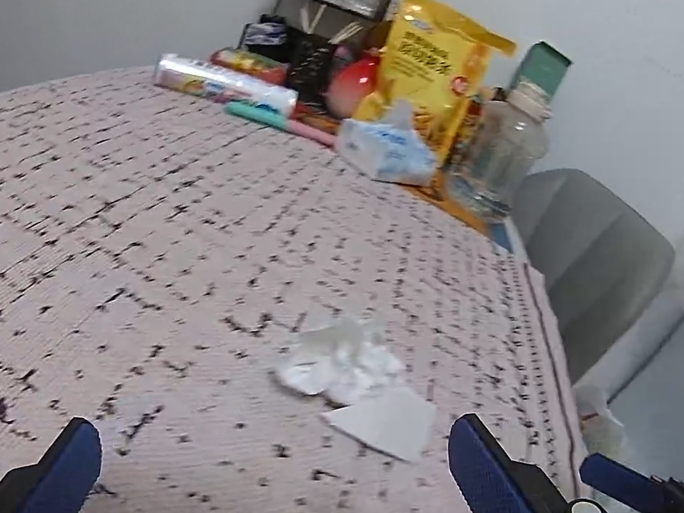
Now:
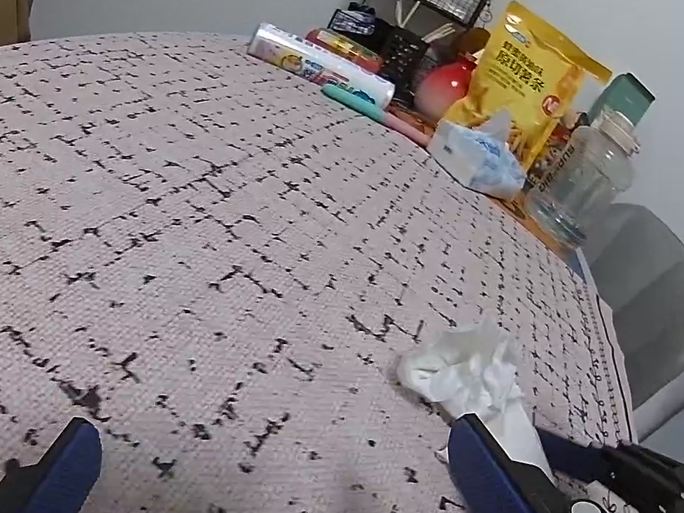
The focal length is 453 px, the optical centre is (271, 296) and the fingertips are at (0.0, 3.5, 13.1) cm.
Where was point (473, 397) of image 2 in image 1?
[350, 381]
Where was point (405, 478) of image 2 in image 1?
[274, 454]
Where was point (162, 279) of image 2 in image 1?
[56, 308]
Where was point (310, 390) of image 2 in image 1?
[183, 385]
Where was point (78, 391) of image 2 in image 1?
out of view
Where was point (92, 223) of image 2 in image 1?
[0, 269]
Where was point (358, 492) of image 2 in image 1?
[225, 468]
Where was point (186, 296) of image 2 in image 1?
[75, 319]
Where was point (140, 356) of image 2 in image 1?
[37, 371]
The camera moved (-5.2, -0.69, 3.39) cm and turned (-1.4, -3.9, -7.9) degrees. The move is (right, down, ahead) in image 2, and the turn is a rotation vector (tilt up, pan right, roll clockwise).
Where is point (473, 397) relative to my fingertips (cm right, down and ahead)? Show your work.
Same point in image 1: (350, 381)
Lens distortion: too large to triangulate
Depth by eye ≈ 20.4 cm
Right of the camera ≈ 9.9 cm
Down from the camera ≈ 5.0 cm
Offset = (right, down, depth) − fingertips = (9.9, 5.0, 20.4) − (0.0, 3.5, 13.1) = (9.9, 1.5, 7.3) cm
Between the fingers? no
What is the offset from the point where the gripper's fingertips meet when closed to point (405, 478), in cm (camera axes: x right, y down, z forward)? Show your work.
Same point in image 1: (274, 454)
Lens distortion: too large to triangulate
Depth by eye ≈ 17.8 cm
Right of the camera ≈ 5.8 cm
Down from the camera ≈ 7.9 cm
Offset = (right, down, depth) − fingertips = (5.8, 7.9, 17.8) − (0.0, 3.5, 13.1) = (5.8, 4.4, 4.7) cm
Between the fingers? no
